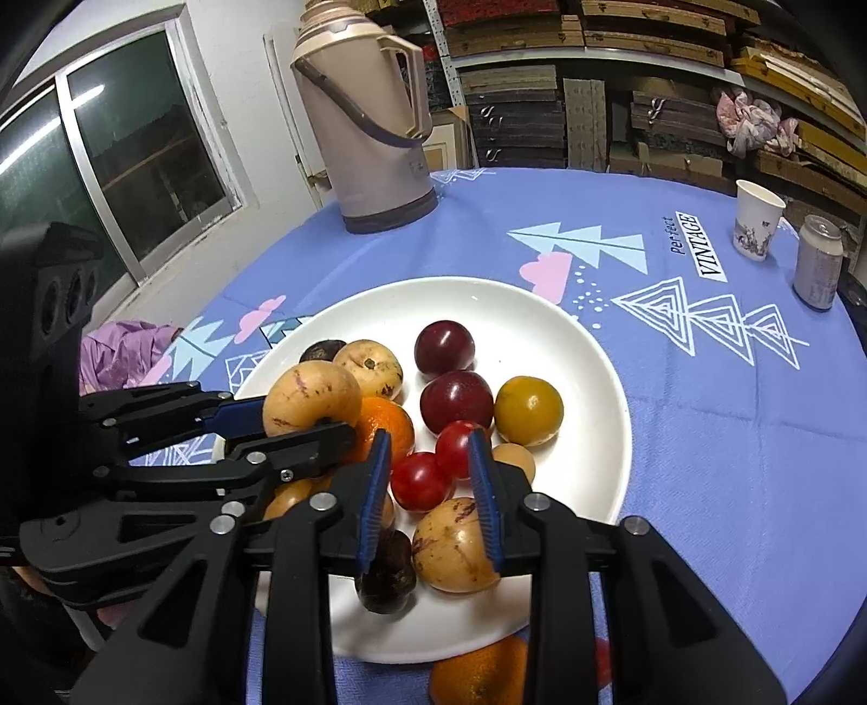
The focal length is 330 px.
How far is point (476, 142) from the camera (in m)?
1.185
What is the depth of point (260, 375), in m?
0.236
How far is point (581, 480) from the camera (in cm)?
14.4
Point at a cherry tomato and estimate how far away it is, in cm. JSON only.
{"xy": [458, 449], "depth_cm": 14.5}
